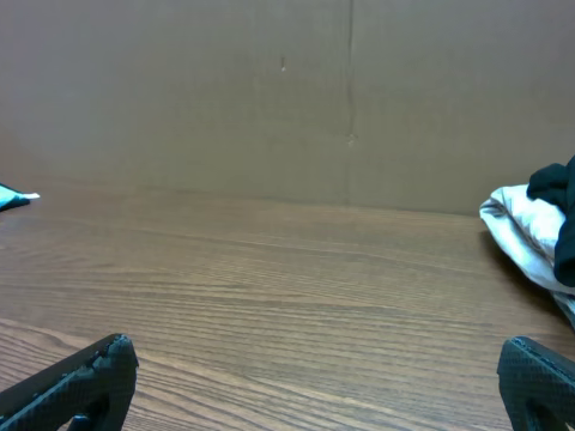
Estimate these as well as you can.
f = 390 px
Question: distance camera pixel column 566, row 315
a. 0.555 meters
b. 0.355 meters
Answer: b. 0.355 meters

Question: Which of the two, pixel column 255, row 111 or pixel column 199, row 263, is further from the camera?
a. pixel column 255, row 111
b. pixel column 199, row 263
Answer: a. pixel column 255, row 111

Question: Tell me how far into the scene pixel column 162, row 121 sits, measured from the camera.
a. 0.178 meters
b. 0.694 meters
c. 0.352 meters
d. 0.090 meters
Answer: b. 0.694 meters

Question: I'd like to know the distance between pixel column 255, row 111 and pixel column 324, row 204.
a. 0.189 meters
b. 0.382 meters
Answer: a. 0.189 meters

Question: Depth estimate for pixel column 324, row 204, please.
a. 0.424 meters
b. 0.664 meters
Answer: b. 0.664 meters

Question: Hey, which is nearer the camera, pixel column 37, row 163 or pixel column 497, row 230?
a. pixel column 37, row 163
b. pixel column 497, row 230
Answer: b. pixel column 497, row 230

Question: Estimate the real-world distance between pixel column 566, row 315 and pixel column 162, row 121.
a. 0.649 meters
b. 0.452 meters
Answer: a. 0.649 meters

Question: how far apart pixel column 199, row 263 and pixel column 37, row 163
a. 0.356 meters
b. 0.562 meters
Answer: b. 0.562 meters

